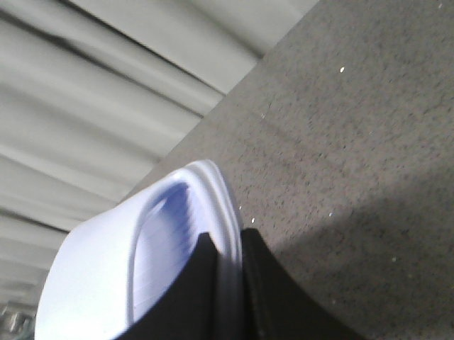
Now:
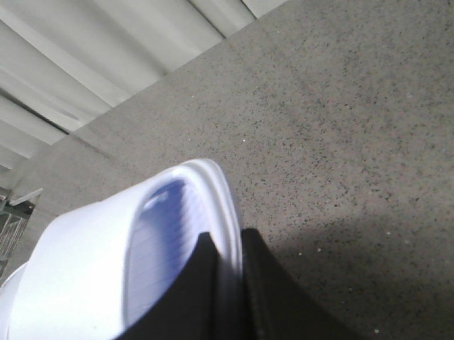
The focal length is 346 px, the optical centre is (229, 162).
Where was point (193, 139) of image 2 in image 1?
hidden
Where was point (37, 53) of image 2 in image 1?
[40, 172]
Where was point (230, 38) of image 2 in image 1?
[208, 116]
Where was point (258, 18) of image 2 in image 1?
[226, 94]
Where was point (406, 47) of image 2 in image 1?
[354, 94]
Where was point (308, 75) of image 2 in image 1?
[280, 135]
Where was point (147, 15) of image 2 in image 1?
[129, 115]
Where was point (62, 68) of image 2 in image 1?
[65, 180]
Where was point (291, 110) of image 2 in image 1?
[272, 171]
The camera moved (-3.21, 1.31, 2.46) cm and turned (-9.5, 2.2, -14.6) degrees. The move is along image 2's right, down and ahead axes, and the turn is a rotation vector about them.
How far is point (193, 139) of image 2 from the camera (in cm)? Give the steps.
Match in image 1: hidden, so can't triangulate
Depth by eye ≈ 54.7 cm
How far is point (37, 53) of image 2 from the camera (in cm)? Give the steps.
Match in image 1: (40, 172)
Lens distortion: small
With the camera's turn undone = (40, 172) rotated by (9.5, -2.2, 14.6) degrees = (30, 62)
Parallax in y = 62 - 53 = 9 px, too small to triangulate
Depth by eye ≈ 76.8 cm
